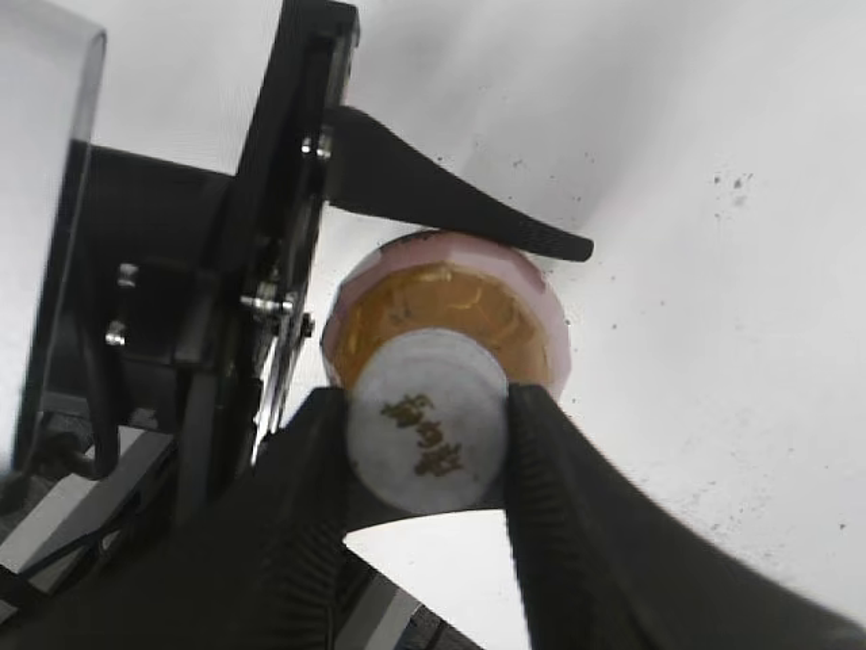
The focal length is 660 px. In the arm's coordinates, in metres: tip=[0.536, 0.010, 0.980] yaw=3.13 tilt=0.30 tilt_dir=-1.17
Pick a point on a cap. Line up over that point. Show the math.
Cap: pixel (428, 438)
Going straight down, the gripper lands at: (430, 440)
Offset right in the image ≈ 0.001 m
Offset up in the image ≈ 0.006 m
Image right, in the arm's axes = (cos(yaw), sin(yaw)) = (cos(3.13), sin(3.13)) = (-1.000, 0.012)
Image up, in the arm's axes = (-sin(yaw), cos(yaw)) = (-0.012, -1.000)
Move = offset right × image right + offset up × image up = 0.001 × (-1.000, 0.012) + 0.006 × (-0.012, -1.000) = (-0.001, -0.006) m
Target = tip + move = (0.536, 0.010) + (-0.001, -0.006) = (0.535, 0.004) m
Distance to move = √((-0.001)² + (-0.006)²) = 0.006 m
Already lined up (within 0.02 m)? 0.006 < 0.02, so yes
